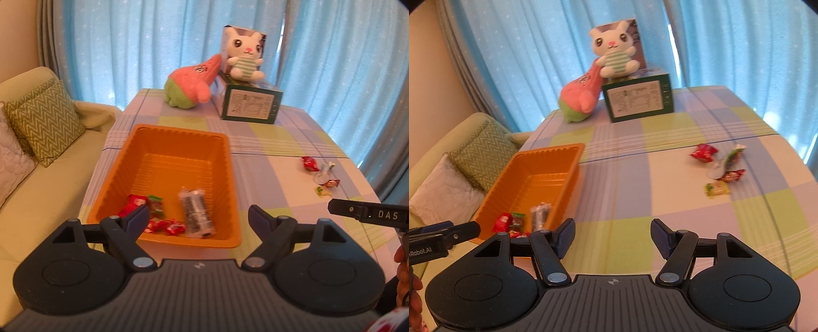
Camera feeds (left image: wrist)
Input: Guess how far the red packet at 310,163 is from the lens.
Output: approximately 45.6 cm
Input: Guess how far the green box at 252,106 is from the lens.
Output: approximately 60.2 cm
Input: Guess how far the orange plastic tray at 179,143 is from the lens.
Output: approximately 43.4 cm
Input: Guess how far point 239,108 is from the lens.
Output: approximately 60.1 cm
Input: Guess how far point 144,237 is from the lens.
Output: approximately 22.2 cm
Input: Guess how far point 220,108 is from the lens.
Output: approximately 62.4 cm
